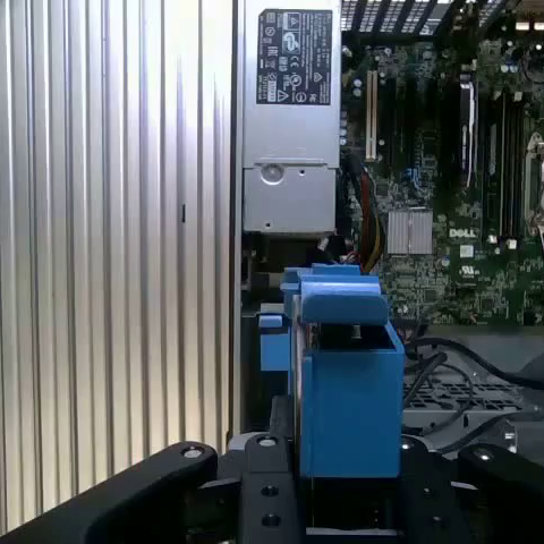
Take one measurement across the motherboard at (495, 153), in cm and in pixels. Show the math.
Actual size ≈ 28.1 cm
Opposite edges: (495, 40), (495, 324)
Apparent size = 324 - 40 = 284 px
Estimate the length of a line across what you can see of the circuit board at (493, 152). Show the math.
Actual size ≈ 28.0 cm
Opposite edges: (490, 41), (500, 324)
Apparent size = √((500 - 490)² + (324 - 41)²) = 283 px
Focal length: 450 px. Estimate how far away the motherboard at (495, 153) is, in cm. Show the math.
Depth = focal length · actual size / apparent size = 450 · 28.1 / 284 = 44.5 cm
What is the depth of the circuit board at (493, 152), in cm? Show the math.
Depth = focal length · actual size / apparent size = 450 · 28.0 / 283 = 44.5 cm
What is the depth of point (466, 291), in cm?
45.2
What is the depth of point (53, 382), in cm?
47.9
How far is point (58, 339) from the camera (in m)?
0.475
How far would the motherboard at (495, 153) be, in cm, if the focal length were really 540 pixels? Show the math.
Depth = focal length · actual size / apparent size = 540 · 28.1 / 284 = 53.4 cm
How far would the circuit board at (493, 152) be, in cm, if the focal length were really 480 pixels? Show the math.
Depth = focal length · actual size / apparent size = 480 · 28.0 / 283 = 47.5 cm
